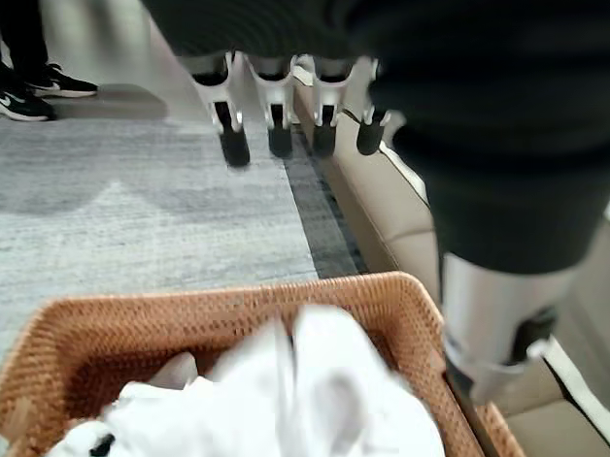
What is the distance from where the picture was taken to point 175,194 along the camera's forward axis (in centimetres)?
83.2

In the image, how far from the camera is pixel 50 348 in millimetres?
271

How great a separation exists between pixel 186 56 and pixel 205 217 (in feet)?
2.364

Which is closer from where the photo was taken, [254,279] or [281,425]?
[281,425]

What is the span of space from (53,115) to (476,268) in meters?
1.367

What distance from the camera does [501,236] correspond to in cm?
6.4

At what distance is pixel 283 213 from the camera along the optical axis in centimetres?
83.6

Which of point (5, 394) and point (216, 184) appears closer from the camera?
point (5, 394)

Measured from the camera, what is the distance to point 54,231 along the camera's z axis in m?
0.673

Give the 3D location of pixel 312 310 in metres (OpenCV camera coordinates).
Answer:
(0.009, 0.093, 0.338)

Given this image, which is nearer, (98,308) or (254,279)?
(98,308)

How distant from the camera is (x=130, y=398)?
26.7 cm

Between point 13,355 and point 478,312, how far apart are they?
32.4 centimetres

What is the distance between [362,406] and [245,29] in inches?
11.32

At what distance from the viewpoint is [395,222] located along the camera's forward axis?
0.470 meters

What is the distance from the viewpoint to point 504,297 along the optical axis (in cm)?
7.0

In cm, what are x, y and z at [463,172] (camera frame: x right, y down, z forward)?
(3.2, -1.1, 6.1)

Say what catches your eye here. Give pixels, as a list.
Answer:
- white cloth [316, 392]
